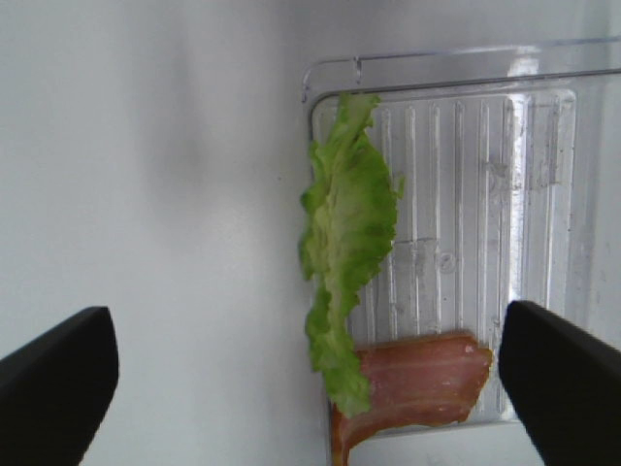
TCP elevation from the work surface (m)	0.108
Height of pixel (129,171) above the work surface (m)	0.000
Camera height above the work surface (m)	0.220
